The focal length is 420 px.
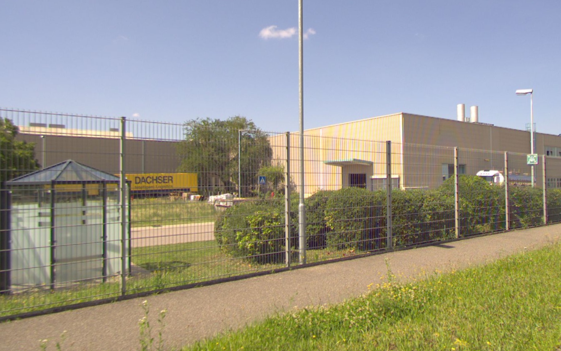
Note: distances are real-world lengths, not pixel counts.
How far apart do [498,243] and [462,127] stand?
52.0m

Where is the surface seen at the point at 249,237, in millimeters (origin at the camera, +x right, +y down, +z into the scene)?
(-634, 1260, 8868)

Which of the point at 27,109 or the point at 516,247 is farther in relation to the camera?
the point at 516,247

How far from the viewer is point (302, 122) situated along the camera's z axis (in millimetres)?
7048

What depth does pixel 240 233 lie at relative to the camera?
29.9 feet

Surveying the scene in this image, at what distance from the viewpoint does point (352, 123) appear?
183 ft

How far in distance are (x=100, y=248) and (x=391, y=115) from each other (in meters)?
44.6

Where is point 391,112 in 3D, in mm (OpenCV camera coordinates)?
(13504, -7402, 49775)

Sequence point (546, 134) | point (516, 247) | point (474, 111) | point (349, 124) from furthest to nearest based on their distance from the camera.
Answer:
point (474, 111) → point (546, 134) → point (349, 124) → point (516, 247)

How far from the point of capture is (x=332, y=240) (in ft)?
34.9

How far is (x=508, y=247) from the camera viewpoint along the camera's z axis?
26.7ft

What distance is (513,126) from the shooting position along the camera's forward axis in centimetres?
6312

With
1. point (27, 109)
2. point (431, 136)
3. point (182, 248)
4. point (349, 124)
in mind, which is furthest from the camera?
point (349, 124)

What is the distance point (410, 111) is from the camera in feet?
162

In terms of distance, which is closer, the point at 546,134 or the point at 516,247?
the point at 516,247

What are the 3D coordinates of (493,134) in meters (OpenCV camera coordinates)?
(31.55, -5.76, 59.92)

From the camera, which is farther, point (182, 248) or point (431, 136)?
point (431, 136)

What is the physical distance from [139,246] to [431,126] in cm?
4370

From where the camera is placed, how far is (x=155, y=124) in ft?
17.5

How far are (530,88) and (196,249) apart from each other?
2218 cm

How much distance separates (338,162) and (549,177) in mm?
42808

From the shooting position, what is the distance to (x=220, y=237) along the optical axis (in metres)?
10.6

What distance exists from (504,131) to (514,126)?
143 inches
